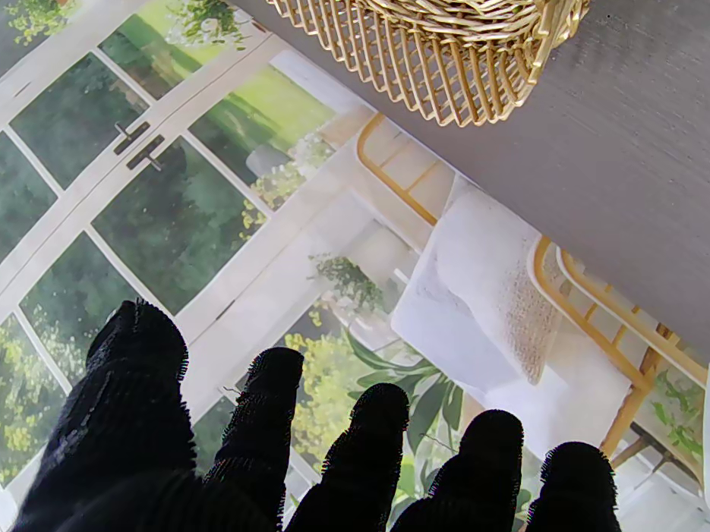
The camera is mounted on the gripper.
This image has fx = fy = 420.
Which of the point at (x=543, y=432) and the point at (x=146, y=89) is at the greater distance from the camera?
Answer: The point at (x=146, y=89)
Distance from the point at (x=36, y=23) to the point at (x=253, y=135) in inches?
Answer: 20.5 inches
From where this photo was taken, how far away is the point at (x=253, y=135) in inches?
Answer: 24.5 inches
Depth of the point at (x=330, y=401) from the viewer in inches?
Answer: 21.6 inches
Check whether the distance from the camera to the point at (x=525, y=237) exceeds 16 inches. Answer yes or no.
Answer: Yes
